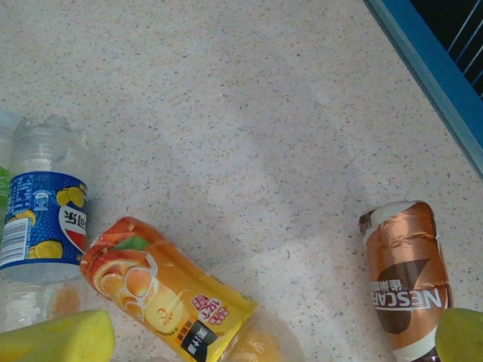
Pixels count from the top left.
1. Can you confirm the orange-labelled bottle at (168,305) lies to the right of the end effector?
No
2. how far left or right do the fingers have to go to be in line with the blue table rail at (451,93)
(in meters)
Maybe 0.217 m to the right.
3. Along the gripper's forward direction, how far do the fingertips have left to the blue table rail at (451,93)? (in meters)
0.341 m in the pointing direction.
4. The blue-labelled bottle at (42,217): left or right of the hand?
My answer: left.
